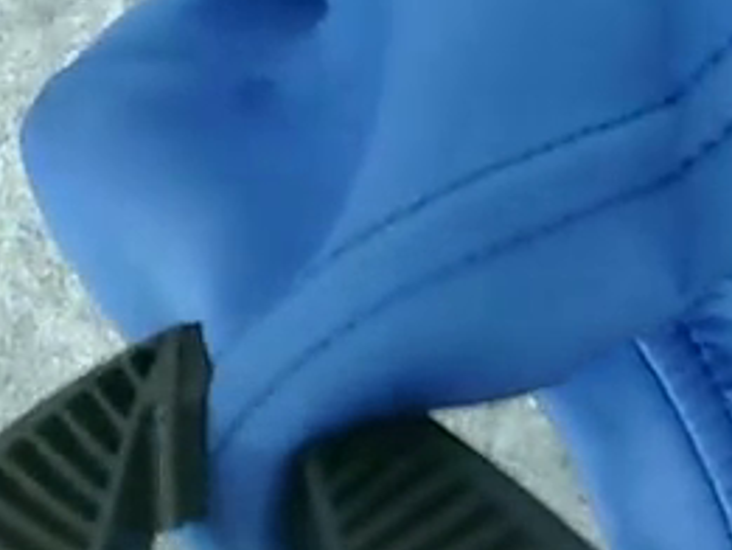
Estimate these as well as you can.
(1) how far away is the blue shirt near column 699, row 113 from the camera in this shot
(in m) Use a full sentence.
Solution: Seen from the camera, the blue shirt near column 699, row 113 lies at a depth of 0.114 metres.
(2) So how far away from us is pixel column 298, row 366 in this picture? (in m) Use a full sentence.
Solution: Measured from the camera, pixel column 298, row 366 is 0.112 metres away.
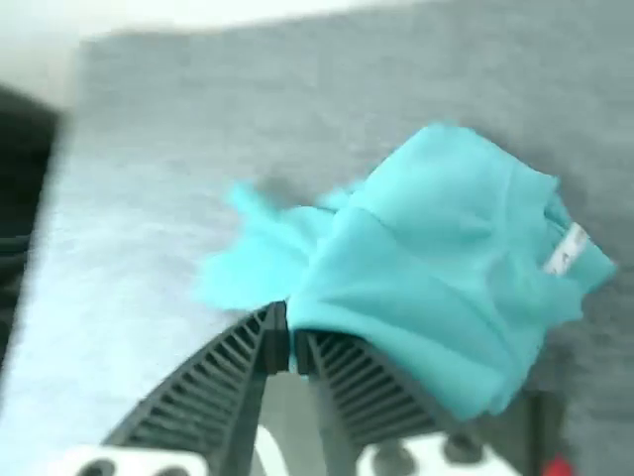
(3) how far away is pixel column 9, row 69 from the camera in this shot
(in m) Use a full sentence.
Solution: Seen from the camera, pixel column 9, row 69 lies at a depth of 0.522 metres.
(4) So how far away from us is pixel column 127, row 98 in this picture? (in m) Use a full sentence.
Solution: Measured from the camera, pixel column 127, row 98 is 0.394 metres away.
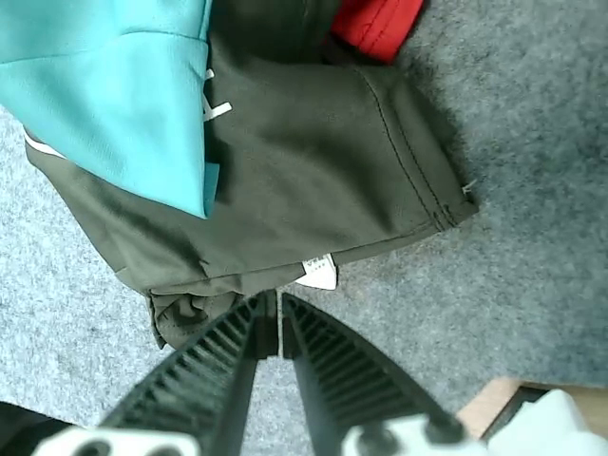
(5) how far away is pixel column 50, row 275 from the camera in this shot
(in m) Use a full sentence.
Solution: Seen from the camera, pixel column 50, row 275 lies at a depth of 0.335 metres.
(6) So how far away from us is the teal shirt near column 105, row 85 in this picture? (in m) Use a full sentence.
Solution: Measured from the camera, the teal shirt near column 105, row 85 is 0.183 metres away.
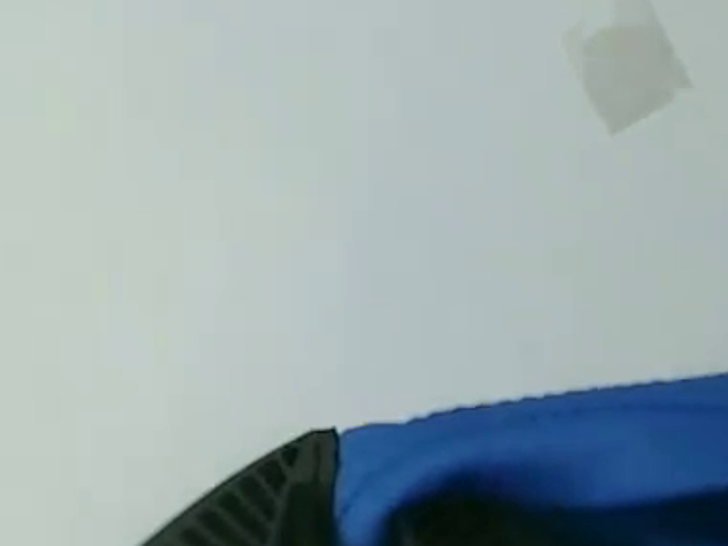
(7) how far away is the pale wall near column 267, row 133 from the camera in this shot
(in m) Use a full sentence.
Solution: Seen from the camera, the pale wall near column 267, row 133 lies at a depth of 0.530 metres.
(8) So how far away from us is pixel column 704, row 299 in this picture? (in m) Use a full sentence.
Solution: Measured from the camera, pixel column 704, row 299 is 0.553 metres away.
